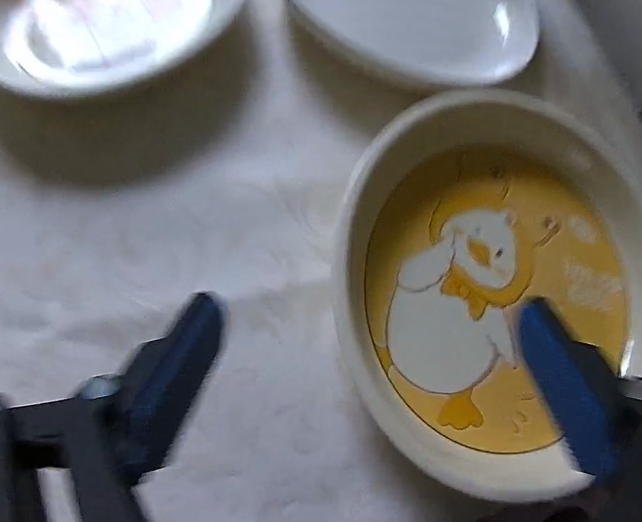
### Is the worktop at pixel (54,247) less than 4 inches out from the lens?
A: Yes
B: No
B

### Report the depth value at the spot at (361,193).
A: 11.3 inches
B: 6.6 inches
B

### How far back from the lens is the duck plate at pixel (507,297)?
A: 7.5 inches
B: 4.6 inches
A

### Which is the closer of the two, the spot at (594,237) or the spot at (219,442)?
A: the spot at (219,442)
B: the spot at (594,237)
A

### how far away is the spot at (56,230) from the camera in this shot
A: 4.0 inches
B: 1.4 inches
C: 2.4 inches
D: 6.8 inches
D

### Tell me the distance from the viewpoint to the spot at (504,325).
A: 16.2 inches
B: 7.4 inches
B

